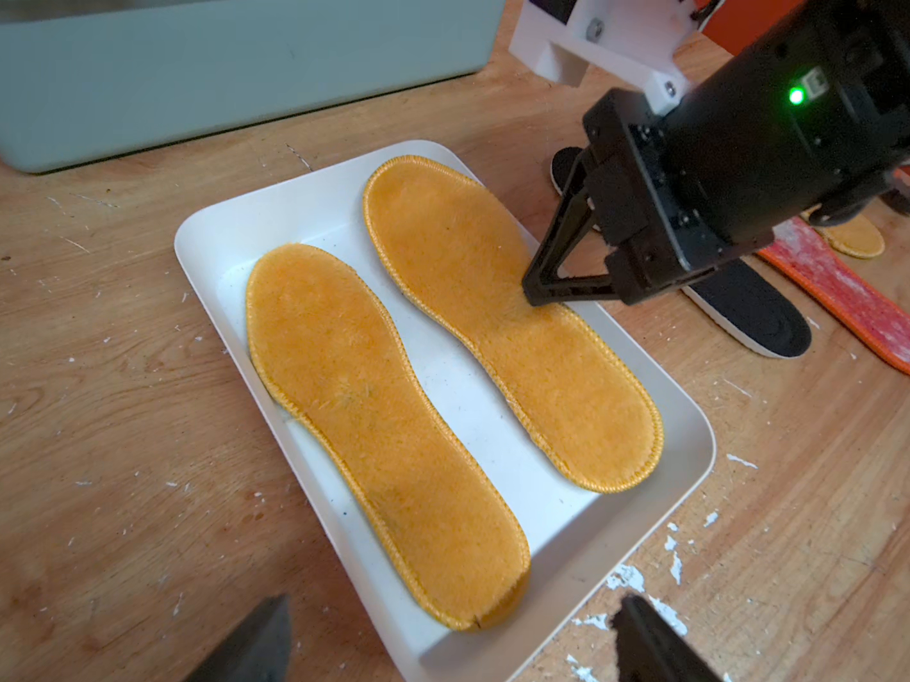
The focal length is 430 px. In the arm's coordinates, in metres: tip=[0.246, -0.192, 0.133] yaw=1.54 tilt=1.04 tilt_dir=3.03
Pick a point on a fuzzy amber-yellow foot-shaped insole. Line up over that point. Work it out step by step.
Fuzzy amber-yellow foot-shaped insole: pixel (447, 238)
Going straight down, the gripper lands at: (411, 640)
Gap right in the picture: about 0.014 m
Gap up in the picture: about 0.214 m
Picture right, in the arm's axes = (cos(yaw), sin(yaw)) = (cos(1.54), sin(1.54)) = (0.031, 1.000)
Picture up, in the arm's axes = (-sin(yaw), cos(yaw)) = (-1.000, 0.031)
Move = gap right * picture right + gap up * picture up = 0.014 * (0.031, 1.000) + 0.214 * (-1.000, 0.031) = (-0.214, 0.021) m
Target = tip + move = (0.246, -0.192) + (-0.214, 0.021) = (0.032, -0.171) m
Distance to move = sqrt((-0.214)^2 + 0.021^2) = 0.215 m
Lined up before the move (within 0.02 m)? 0.215 >= 0.02, so no
